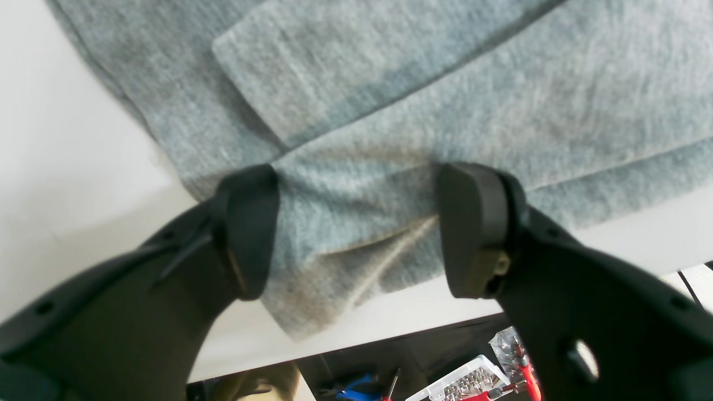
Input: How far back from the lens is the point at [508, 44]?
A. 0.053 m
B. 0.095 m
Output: B
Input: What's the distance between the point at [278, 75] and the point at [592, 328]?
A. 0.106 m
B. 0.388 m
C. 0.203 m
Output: A
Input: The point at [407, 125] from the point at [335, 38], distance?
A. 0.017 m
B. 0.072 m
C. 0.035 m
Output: C
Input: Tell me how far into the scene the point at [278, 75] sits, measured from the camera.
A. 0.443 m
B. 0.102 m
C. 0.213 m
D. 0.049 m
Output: B
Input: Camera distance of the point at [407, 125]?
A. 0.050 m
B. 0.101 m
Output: B
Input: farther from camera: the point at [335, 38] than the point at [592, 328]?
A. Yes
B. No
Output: A
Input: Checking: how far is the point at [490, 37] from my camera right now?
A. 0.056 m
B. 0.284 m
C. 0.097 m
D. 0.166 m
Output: C
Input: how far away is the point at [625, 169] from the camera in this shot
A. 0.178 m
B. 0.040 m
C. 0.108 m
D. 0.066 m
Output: C
